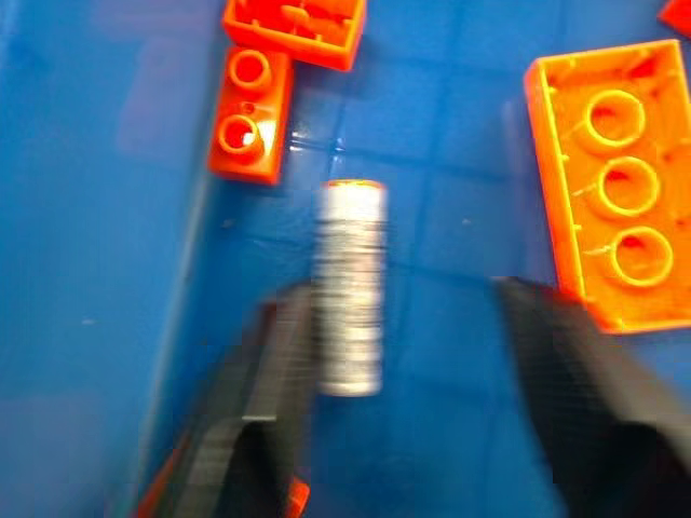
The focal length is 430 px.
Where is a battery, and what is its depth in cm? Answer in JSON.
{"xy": [351, 242], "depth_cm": 10.8}
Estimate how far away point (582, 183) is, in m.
0.11
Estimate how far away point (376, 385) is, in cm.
11.5
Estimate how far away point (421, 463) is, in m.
0.11
